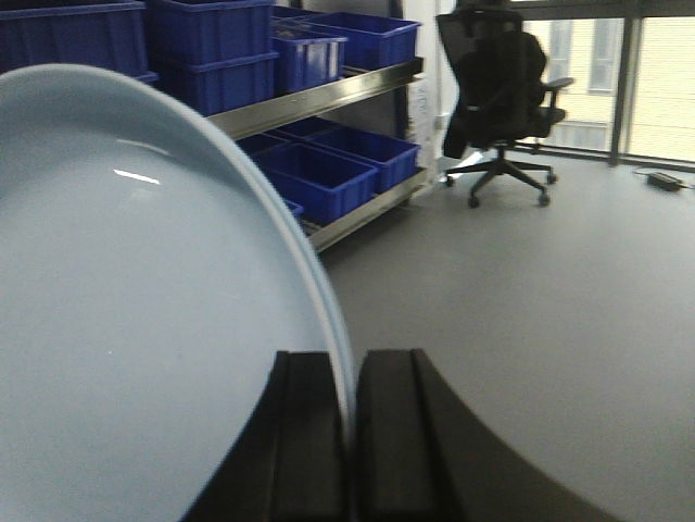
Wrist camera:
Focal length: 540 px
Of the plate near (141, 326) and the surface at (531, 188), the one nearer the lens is the plate near (141, 326).
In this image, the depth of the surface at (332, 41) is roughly 216 cm.
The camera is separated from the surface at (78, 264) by 16 cm.
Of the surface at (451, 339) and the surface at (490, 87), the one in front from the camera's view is the surface at (451, 339).
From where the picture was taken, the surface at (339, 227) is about 242 cm away.
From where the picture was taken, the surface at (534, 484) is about 7 cm away.
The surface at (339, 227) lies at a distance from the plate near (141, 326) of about 227 cm.
